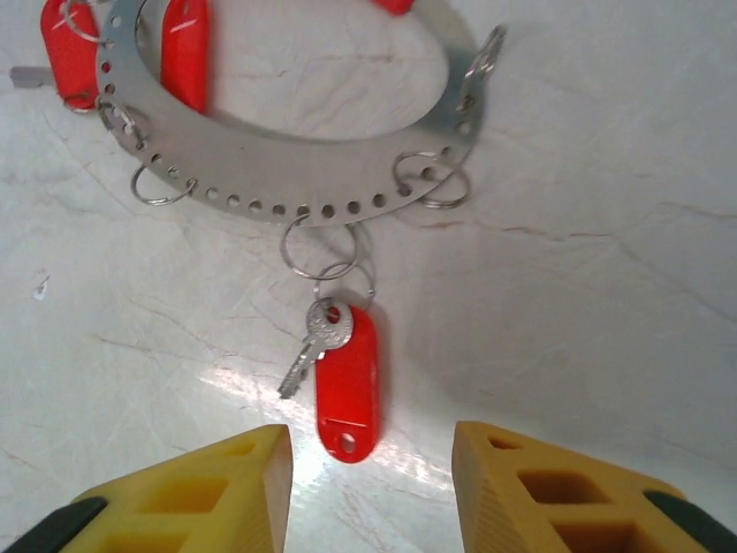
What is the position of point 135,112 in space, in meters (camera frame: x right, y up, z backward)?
(-0.079, 0.057, -0.155)

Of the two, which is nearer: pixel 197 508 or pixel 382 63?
pixel 197 508

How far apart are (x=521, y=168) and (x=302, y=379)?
0.09 metres

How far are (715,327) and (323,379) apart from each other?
108mm

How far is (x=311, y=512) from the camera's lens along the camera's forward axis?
14.8cm

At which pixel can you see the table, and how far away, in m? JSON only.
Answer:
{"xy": [599, 230], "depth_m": 0.123}

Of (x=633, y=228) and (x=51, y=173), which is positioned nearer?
(x=633, y=228)

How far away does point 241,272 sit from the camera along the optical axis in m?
0.15

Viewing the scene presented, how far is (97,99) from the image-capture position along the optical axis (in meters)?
0.16

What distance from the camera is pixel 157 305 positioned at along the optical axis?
0.537 ft

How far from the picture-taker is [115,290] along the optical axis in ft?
0.55

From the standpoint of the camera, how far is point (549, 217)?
12.6 cm

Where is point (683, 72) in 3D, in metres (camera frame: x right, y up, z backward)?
(0.083, 0.054, -0.116)

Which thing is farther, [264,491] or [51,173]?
[51,173]

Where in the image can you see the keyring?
(348, 389)

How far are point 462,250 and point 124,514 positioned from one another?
0.10 m

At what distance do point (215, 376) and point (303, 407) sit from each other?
0.03 meters

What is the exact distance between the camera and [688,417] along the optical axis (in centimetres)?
11.7

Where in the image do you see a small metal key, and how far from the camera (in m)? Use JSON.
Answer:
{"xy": [309, 355], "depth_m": 0.145}

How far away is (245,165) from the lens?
146 mm
